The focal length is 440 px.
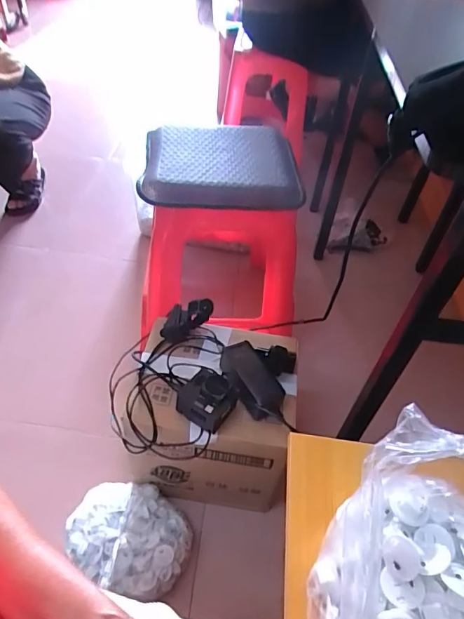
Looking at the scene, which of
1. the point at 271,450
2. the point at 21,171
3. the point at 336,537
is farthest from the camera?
the point at 21,171

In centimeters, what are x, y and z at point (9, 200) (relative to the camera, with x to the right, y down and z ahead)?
(-77.4, -37.9, 153.6)

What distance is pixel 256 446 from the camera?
2.334ft

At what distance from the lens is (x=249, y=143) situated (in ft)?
3.140

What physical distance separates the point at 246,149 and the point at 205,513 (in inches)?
30.59

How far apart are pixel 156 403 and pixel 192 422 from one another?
7.4 cm

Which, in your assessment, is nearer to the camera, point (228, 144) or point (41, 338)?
point (228, 144)

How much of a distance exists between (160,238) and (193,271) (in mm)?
668

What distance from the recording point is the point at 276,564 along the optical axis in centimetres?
88.1

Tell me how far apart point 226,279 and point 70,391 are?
25.28 inches

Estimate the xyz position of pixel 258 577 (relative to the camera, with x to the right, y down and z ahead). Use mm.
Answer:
(53, 534, 883)

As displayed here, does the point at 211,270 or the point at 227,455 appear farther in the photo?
the point at 211,270

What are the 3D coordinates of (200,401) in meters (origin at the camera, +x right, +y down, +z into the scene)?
(-0.049, 0.142, 0.688)

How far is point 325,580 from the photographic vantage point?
1.182 ft

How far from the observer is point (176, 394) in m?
0.741

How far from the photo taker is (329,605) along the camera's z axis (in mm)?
352

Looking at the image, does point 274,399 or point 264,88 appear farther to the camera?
point 264,88

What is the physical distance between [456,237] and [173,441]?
0.499m

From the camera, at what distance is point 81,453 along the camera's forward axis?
100.9cm

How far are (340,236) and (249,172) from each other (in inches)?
28.94

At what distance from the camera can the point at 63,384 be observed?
1.440 meters

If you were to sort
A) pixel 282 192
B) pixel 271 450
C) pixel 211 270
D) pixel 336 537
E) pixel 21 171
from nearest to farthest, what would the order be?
pixel 336 537 < pixel 271 450 < pixel 282 192 < pixel 21 171 < pixel 211 270

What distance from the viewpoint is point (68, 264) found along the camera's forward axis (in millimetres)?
1466
